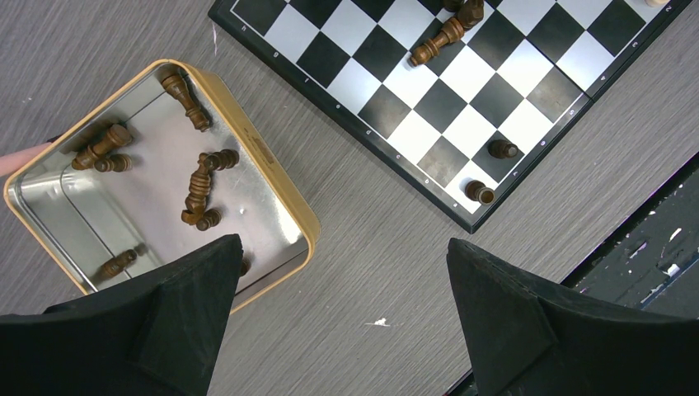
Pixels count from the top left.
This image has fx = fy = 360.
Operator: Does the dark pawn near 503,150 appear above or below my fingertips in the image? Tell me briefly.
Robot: In the image, the dark pawn near 503,150 is above the fingertips.
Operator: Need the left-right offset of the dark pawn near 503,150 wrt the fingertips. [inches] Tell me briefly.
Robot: About 4.8 in right.
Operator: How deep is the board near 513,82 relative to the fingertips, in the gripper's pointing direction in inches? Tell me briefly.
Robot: Still 6.6 in.
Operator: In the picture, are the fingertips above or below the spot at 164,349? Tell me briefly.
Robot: The fingertips appear above the spot at 164,349 in the picture.
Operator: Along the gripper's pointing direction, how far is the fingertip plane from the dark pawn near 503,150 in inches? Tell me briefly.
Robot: Looks like 4.8 in.
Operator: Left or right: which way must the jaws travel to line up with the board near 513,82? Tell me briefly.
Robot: Hmm, right.
